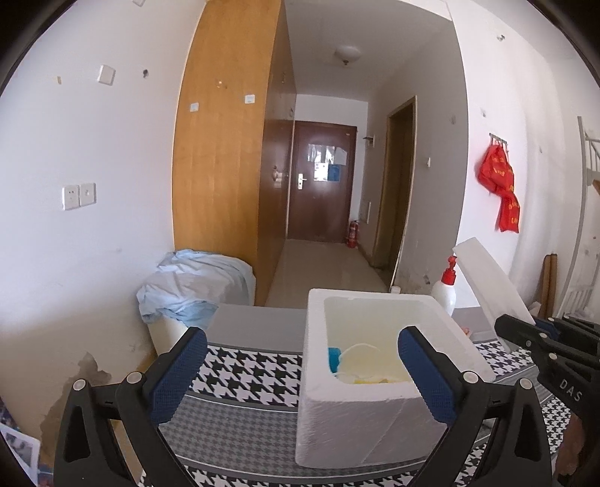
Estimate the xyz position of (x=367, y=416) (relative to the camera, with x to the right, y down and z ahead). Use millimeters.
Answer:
(49, 117, 140)

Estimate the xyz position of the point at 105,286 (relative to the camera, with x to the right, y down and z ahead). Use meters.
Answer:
(-0.875, 0.114, 0.750)

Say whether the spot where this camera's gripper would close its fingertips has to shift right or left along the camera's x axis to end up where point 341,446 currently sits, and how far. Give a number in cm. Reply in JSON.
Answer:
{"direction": "right", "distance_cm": 3.7}

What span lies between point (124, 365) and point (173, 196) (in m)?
1.055

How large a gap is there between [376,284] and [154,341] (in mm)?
2205

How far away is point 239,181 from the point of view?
1.258m

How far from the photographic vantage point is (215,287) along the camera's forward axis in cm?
107.3

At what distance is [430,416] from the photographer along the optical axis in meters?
0.145

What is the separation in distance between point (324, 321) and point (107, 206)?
1046 millimetres

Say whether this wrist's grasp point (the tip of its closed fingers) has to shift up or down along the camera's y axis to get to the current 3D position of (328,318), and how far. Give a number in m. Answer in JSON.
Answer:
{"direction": "down", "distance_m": 0.038}

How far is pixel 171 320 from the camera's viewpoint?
3.196 feet

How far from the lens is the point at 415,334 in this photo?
0.094 metres

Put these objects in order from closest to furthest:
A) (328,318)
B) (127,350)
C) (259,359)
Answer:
(328,318) < (259,359) < (127,350)

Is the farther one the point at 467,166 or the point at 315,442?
the point at 467,166

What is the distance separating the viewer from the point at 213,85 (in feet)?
3.400

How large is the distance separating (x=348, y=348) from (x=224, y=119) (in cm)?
137.2

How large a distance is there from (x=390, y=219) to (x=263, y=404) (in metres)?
2.780

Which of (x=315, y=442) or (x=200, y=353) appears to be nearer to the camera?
(x=200, y=353)

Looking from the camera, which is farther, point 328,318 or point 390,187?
point 390,187

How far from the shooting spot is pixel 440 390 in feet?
0.208

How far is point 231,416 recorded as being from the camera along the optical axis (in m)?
0.255

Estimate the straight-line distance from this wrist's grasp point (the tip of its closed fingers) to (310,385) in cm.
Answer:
5.7

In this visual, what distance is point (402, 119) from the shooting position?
2.148m

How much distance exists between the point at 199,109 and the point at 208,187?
1.693 ft

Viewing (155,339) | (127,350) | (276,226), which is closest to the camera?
(127,350)

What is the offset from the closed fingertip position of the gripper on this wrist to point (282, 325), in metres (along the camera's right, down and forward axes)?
(-0.040, 0.104, 0.348)

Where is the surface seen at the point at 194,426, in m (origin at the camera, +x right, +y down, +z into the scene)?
(-0.145, 0.223, 0.225)
